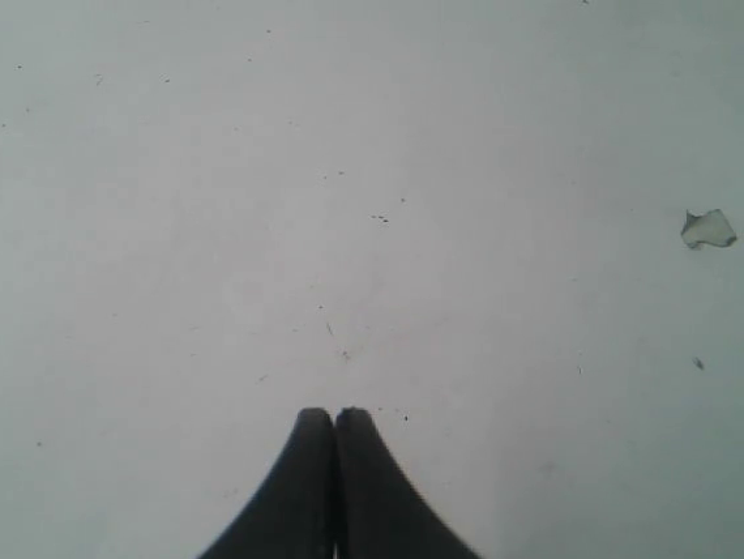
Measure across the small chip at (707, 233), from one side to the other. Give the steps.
True size ≈ 1.5 cm
Edge pixels: (706, 212), (709, 246)
Size in the image = √((709 - 706)² + (246 - 212)²) = 34 px
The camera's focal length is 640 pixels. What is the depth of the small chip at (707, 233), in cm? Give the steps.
Depth = focal length · true size / size in the image = 640 · 1.5 / 34 = 28.2 cm
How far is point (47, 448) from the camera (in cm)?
27.9
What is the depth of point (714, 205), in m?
0.278
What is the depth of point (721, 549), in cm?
21.3
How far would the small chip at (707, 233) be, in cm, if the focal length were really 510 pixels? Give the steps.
Depth = focal length · true size / size in the image = 510 · 1.5 / 34 = 22.5 cm
